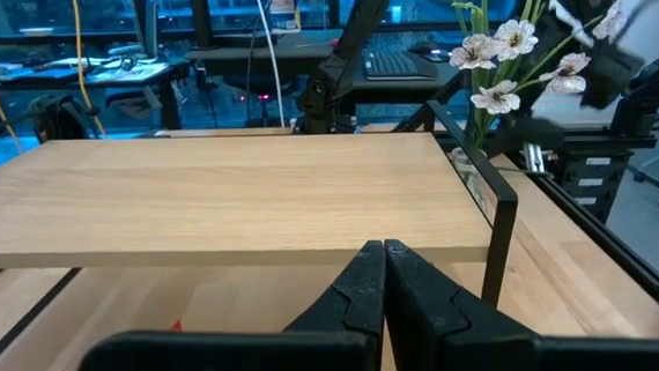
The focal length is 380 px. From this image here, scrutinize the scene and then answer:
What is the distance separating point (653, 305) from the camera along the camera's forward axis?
36.0 cm

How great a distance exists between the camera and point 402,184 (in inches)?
11.27

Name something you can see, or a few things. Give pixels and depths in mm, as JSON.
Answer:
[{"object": "shelf", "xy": [230, 201], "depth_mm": 270}]

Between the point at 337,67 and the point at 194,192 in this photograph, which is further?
the point at 337,67

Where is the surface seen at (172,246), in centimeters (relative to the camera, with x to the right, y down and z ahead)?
(-9.3, 3.7, 22.4)

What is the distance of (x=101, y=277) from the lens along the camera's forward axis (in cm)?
42.9

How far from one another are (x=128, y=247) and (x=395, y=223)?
16.4 cm

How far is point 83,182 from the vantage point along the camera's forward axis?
0.307 metres

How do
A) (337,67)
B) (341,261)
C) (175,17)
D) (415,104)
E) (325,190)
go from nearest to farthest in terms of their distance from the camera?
(341,261), (325,190), (337,67), (415,104), (175,17)

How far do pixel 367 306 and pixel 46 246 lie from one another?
0.240 metres

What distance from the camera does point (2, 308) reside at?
1.277 feet

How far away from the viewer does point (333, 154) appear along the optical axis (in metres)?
0.346

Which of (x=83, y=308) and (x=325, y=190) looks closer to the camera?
(x=325, y=190)

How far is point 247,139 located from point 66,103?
3011 millimetres

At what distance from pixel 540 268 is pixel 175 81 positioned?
2254mm

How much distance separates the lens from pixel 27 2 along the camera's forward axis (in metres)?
2.845

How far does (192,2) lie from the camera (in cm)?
103.6

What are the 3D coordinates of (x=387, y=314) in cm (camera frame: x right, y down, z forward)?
(1.4, 3.1, 8.9)
